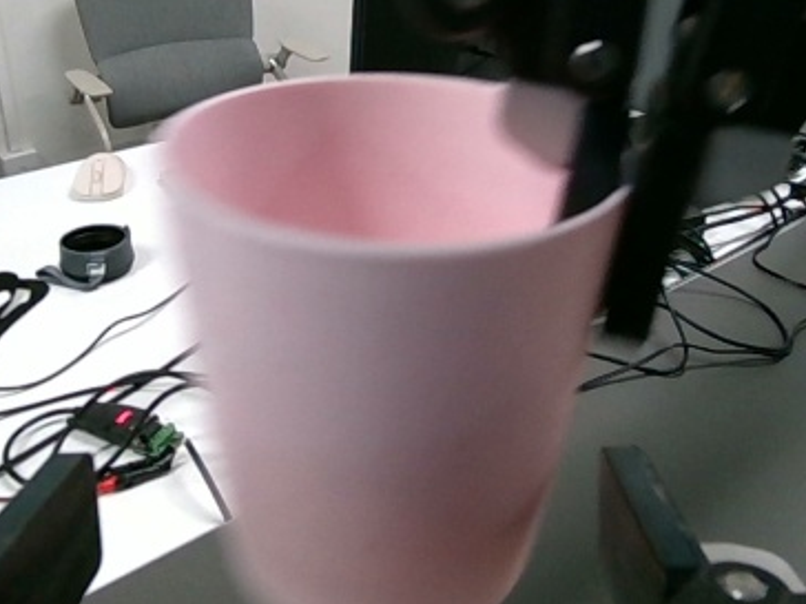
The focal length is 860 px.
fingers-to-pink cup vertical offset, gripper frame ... up 0.049 m
